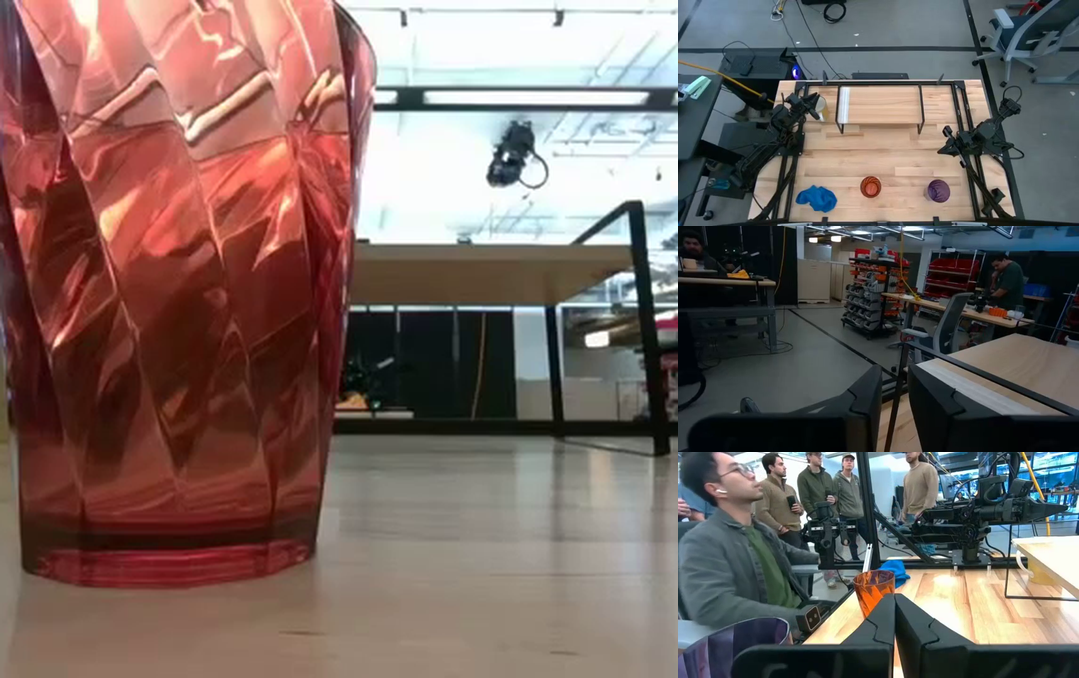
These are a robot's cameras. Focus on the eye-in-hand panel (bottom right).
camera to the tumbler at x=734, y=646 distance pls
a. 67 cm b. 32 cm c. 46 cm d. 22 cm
d
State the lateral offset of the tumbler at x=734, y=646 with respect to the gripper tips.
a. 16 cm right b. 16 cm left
b
